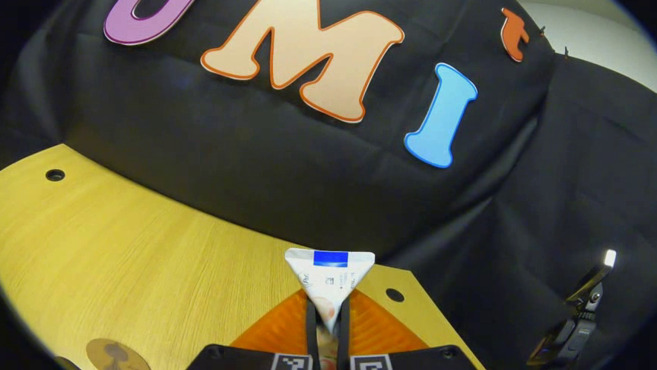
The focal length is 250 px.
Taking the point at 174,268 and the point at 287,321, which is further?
the point at 174,268

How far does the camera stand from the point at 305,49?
1.286 feet

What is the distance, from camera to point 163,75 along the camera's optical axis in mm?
343

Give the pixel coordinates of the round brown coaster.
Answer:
[119, 363]

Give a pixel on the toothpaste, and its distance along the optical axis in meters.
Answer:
[329, 282], 0.120 meters

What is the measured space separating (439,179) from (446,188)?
0.04m

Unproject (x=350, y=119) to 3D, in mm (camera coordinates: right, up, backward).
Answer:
(43, 147, -467)

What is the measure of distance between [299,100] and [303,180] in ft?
0.60

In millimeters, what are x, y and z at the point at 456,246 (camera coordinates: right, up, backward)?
(407, -222, -678)

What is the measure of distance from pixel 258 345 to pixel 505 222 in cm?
77.6

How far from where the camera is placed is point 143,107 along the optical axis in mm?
357

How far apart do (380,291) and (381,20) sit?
2.211ft

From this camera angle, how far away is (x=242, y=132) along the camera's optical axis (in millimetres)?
431

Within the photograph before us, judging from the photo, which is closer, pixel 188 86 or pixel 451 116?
pixel 188 86

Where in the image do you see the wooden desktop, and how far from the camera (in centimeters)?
(136, 251), 28.6 centimeters

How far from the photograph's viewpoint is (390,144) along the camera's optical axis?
507mm

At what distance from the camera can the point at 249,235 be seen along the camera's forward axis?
503 mm

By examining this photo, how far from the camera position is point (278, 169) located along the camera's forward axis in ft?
1.56

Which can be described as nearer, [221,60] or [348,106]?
[221,60]

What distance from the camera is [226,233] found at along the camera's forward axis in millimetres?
468
